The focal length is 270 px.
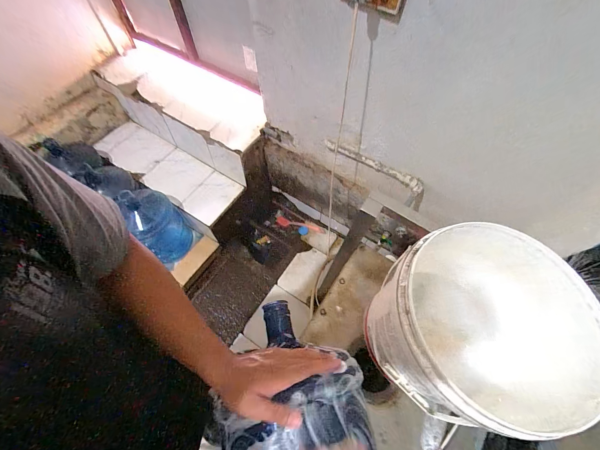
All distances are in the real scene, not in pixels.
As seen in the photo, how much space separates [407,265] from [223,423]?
1.222ft

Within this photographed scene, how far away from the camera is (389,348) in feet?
1.657

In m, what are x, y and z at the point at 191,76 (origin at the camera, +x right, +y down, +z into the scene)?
(-0.558, -0.763, 1.392)

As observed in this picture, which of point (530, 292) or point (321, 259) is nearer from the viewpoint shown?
point (530, 292)

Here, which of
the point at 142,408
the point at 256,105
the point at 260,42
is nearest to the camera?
the point at 142,408

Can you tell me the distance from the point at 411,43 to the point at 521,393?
0.866 m

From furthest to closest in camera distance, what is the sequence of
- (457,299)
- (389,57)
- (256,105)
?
(256,105), (389,57), (457,299)

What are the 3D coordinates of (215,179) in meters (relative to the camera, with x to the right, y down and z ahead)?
(-0.440, -0.236, 1.417)

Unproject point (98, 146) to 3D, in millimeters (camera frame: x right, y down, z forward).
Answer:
(-1054, -411, 1419)

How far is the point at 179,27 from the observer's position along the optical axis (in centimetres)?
126.7

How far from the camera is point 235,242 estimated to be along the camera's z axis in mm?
1475

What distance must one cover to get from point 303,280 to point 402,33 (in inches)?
43.36

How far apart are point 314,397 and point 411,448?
0.356m

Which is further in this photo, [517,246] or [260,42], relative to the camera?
[260,42]

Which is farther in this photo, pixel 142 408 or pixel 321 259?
pixel 321 259

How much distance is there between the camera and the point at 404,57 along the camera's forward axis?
814 mm

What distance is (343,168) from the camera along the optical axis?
118.3 cm

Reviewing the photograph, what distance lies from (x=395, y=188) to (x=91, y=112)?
1.567m

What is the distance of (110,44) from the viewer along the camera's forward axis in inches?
55.79

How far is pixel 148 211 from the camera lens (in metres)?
1.321

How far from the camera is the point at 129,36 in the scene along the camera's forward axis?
1.415 metres

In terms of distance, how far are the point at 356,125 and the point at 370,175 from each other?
217 millimetres

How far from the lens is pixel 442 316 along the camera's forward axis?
61.8 cm
